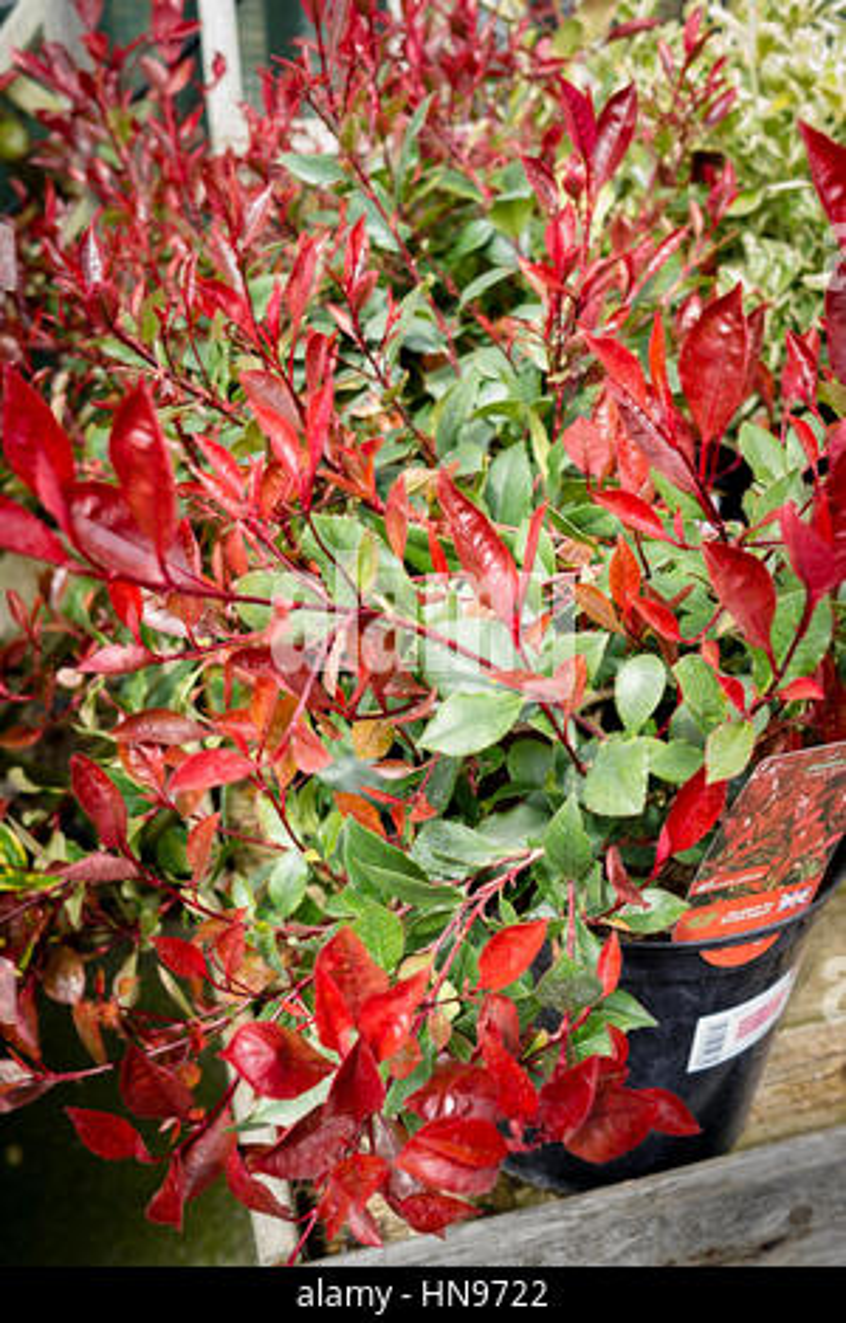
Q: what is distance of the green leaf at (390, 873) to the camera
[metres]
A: 0.414 m.
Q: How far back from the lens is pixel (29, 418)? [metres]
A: 0.290 m.
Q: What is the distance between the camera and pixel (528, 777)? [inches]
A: 18.7 in.
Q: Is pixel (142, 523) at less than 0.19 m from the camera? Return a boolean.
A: False
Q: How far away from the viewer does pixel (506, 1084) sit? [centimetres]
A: 37.8 cm.
